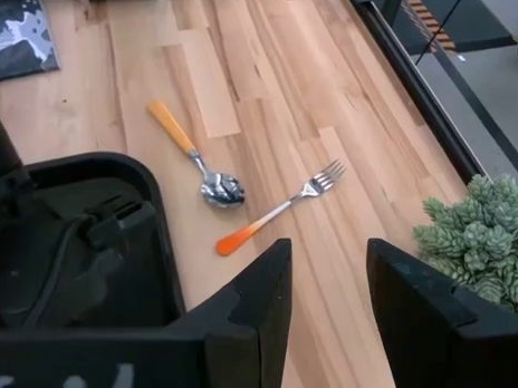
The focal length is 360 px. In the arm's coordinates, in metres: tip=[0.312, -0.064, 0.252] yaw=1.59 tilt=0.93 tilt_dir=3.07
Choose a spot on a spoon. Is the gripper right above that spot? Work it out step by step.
Spoon: pixel (207, 170)
Where the gripper would land: (277, 364)
Error right in the picture ≈ -0.089 m
Error up in the picture ≈ 0.201 m
Picture right, in the arm's axes = (cos(yaw), sin(yaw)) = (cos(1.59), sin(1.59)) = (-0.019, 1.000)
Picture up, in the arm's axes = (-sin(yaw), cos(yaw)) = (-1.000, -0.019)
Move = error right * picture right + error up * picture up = -0.089 * (-0.019, 1.000) + 0.201 * (-1.000, -0.019) = (-0.199, -0.093) m
Goal = tip + move = (0.312, -0.064) + (-0.199, -0.093) = (0.113, -0.157) m
Length of the move = sqrt((-0.199)^2 + (-0.093)^2) = 0.220 m
Lined up (within 0.02 m)? 0.220 >= 0.02, so no
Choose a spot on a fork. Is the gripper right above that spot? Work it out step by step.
Fork: pixel (286, 207)
Where the gripper would land: (277, 364)
Error right in the picture ≈ 0.003 m
Error up in the picture ≈ 0.160 m
Picture right, in the arm's axes = (cos(yaw), sin(yaw)) = (cos(1.59), sin(1.59)) = (-0.019, 1.000)
Picture up, in the arm's axes = (-sin(yaw), cos(yaw)) = (-1.000, -0.019)
Move = error right * picture right + error up * picture up = 0.003 * (-0.019, 1.000) + 0.160 * (-1.000, -0.019) = (-0.160, 0.000) m
Goal = tip + move = (0.312, -0.064) + (-0.160, 0.000) = (0.152, -0.064) m
Length of the move = sqrt((-0.160)^2 + 0.000^2) = 0.160 m
Lined up (within 0.02 m)? 0.160 >= 0.02, so no
